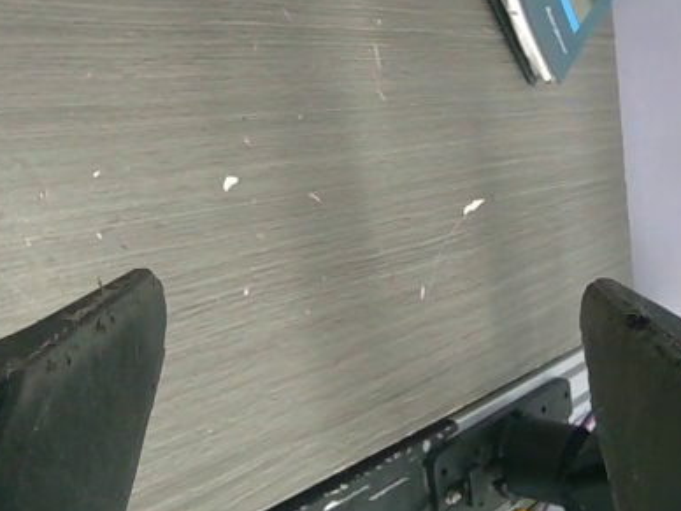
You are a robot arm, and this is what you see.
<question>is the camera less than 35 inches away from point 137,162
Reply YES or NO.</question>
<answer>YES</answer>
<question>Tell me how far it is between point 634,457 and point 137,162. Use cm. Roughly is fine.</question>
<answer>32 centimetres</answer>
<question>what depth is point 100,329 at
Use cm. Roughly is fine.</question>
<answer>12 centimetres</answer>
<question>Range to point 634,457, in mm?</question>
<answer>117 millimetres</answer>
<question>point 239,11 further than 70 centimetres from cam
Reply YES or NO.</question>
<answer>NO</answer>
